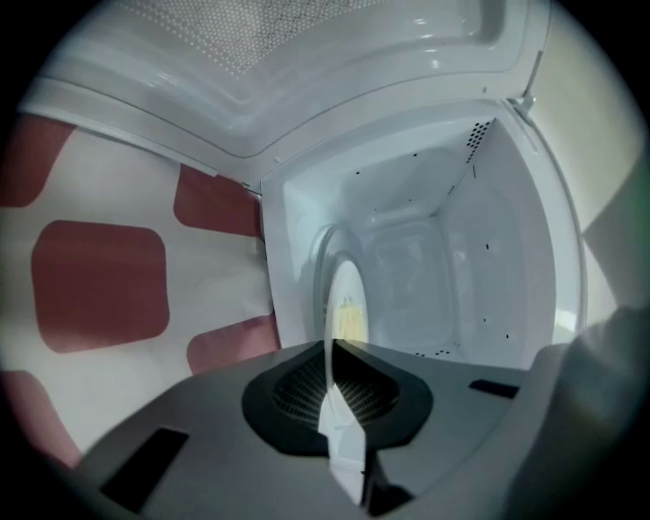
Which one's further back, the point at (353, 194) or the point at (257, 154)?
point at (353, 194)

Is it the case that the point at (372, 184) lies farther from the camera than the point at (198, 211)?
Yes

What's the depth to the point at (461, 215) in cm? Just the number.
18

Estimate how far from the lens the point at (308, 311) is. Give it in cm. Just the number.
12

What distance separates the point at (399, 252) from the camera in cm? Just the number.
32

